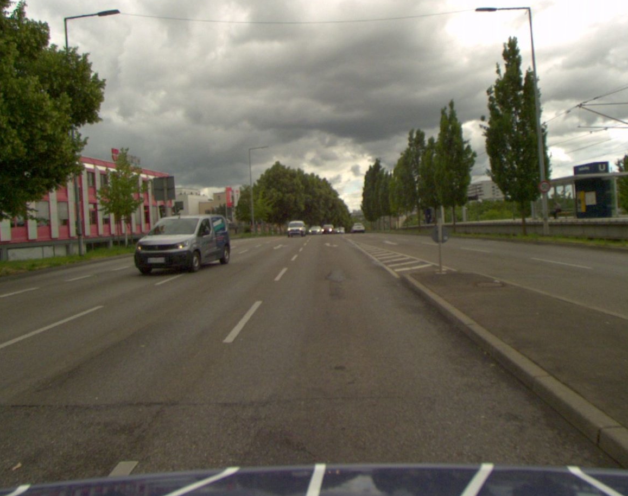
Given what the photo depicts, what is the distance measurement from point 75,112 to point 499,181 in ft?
66.3

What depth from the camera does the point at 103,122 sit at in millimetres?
18591

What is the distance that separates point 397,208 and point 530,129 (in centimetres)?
3339

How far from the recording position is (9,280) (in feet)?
53.4

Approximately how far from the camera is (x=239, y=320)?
8297 mm

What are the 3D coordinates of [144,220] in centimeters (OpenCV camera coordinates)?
(-1819, -307, 5351)

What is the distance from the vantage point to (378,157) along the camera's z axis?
7483 centimetres

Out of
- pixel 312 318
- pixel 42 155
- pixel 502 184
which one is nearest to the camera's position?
pixel 312 318

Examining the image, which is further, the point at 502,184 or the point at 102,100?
the point at 502,184

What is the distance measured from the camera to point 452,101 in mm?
36402

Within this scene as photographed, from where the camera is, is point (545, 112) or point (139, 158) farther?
point (139, 158)

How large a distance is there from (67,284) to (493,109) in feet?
73.6

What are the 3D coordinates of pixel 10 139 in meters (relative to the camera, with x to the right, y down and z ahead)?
(-8.80, -3.17, 14.35)

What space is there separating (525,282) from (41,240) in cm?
3651

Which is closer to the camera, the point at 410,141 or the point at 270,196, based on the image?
the point at 410,141

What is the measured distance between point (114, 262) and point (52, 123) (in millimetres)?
8527

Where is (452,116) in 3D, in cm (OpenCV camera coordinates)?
(1054, -995, 3650)

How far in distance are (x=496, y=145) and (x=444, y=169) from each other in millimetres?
11046

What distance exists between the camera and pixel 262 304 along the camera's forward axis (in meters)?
9.67

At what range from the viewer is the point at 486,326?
6576 mm

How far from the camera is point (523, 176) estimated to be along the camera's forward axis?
25040mm

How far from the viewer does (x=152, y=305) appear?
10075 millimetres

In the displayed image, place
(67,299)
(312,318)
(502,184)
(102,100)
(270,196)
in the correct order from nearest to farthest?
(312,318) → (67,299) → (102,100) → (502,184) → (270,196)
